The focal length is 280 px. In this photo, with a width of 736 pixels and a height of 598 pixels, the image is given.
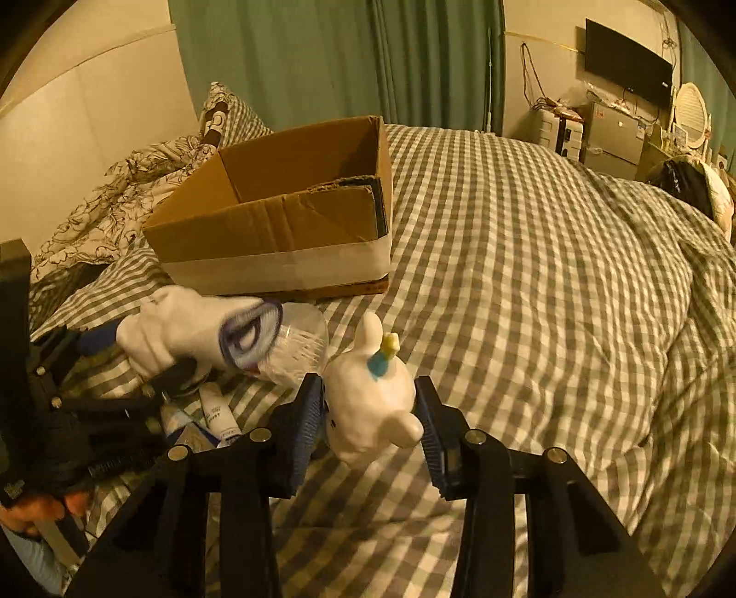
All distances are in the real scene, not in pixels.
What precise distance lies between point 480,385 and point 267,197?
35.0 cm

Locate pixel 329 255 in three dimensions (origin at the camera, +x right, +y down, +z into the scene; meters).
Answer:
(-0.029, -0.040, 0.212)

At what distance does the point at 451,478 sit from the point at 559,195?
409 mm

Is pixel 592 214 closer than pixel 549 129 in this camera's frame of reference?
Yes

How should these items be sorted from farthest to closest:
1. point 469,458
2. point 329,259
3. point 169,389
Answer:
point 329,259 → point 169,389 → point 469,458

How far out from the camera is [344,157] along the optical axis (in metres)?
0.317

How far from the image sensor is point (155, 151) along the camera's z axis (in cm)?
45.2

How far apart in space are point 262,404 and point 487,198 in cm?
32.6

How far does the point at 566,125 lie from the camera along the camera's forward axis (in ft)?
3.380

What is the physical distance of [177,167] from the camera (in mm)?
515

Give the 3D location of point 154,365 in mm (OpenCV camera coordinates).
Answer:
(-147, 39, 153)

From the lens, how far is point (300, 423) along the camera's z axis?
7.8 centimetres

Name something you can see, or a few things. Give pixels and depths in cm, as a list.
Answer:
- checked bed [529,275]: 22.8 cm
- white bunny figurine [368,405]: 9.0 cm

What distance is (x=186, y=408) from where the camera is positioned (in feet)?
0.649

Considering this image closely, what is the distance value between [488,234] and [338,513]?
10.68 inches

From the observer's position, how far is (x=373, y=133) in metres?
0.294

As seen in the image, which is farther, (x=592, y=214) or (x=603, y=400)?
(x=592, y=214)

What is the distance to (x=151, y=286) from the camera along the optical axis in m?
0.242
